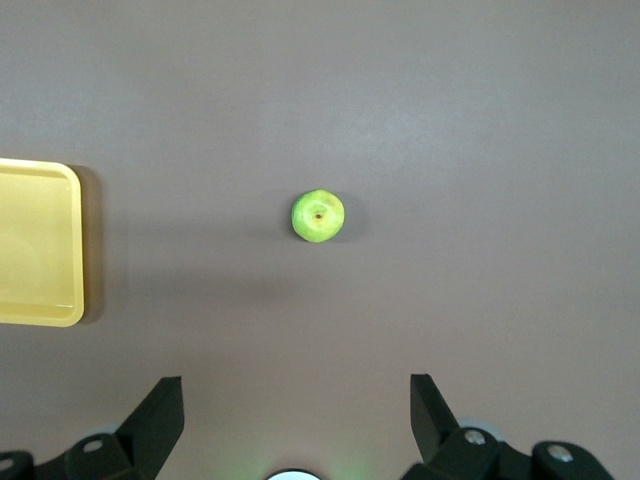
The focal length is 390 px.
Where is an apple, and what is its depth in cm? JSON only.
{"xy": [318, 210], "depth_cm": 55.9}
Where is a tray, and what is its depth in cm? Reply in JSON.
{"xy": [41, 212], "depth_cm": 61.7}
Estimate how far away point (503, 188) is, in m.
0.617
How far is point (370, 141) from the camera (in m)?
0.604
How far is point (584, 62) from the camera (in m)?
0.582
